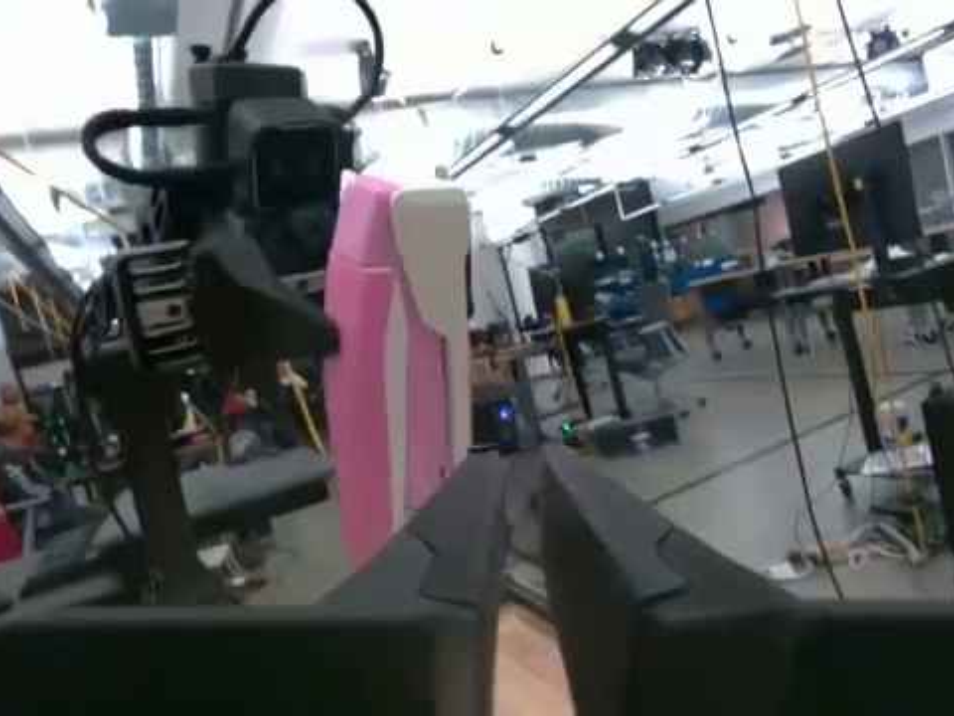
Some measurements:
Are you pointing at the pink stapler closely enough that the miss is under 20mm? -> no
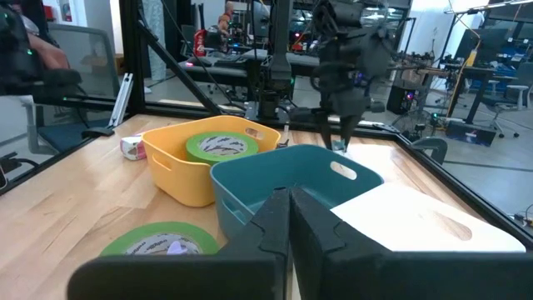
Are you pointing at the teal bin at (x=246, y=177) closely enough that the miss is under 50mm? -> no
